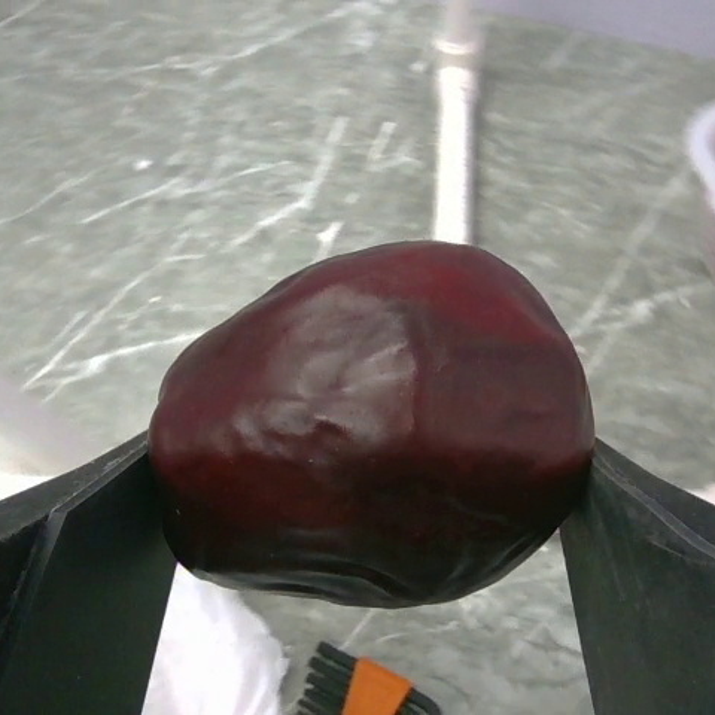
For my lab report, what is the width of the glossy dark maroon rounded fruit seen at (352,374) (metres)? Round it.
About 0.08 metres.
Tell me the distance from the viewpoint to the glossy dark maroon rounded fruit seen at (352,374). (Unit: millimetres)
Estimated at 102 millimetres.
